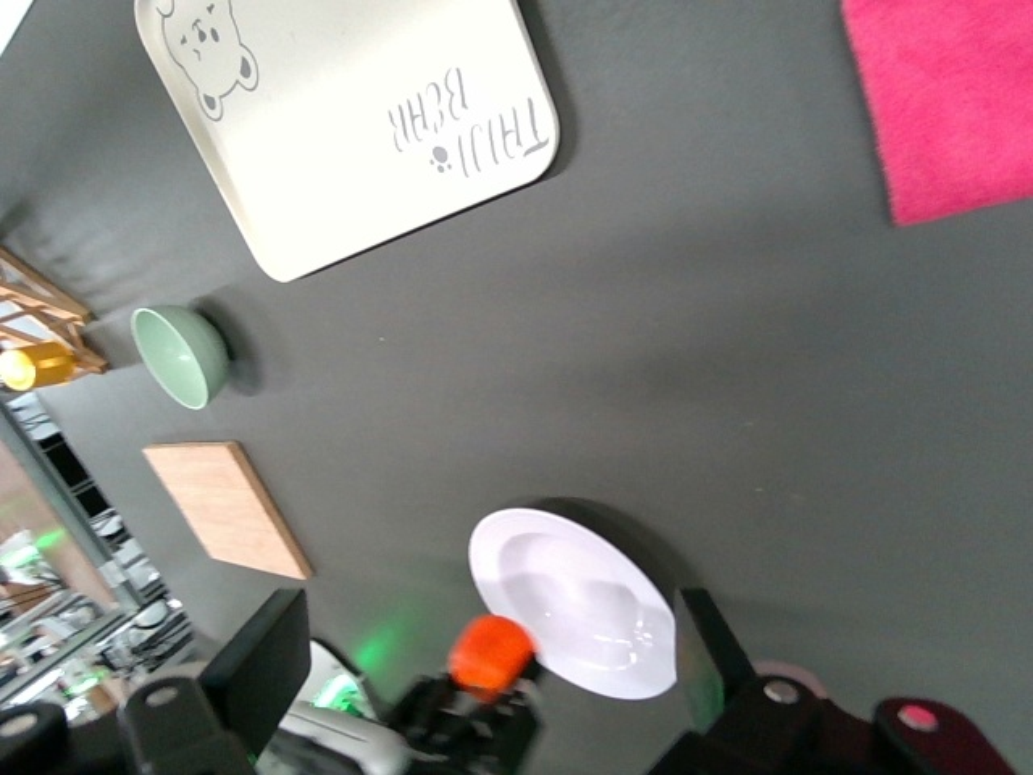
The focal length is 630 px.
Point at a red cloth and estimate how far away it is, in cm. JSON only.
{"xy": [945, 65], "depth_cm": 26.8}
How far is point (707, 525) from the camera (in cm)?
47.5
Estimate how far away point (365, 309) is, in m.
0.581
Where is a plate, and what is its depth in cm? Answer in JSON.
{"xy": [598, 617], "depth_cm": 58.1}
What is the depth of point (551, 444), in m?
0.530
